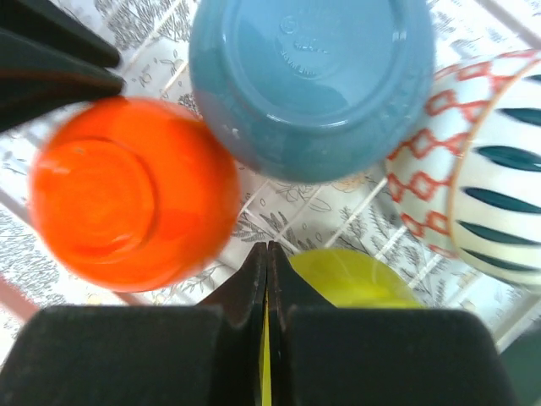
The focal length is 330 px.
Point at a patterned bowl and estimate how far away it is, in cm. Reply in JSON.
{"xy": [421, 165], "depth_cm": 16.0}
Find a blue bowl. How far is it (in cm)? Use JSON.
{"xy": [310, 88], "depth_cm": 12.5}
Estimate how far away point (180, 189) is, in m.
0.14
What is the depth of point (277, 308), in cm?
7.7
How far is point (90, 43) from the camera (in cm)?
15.1
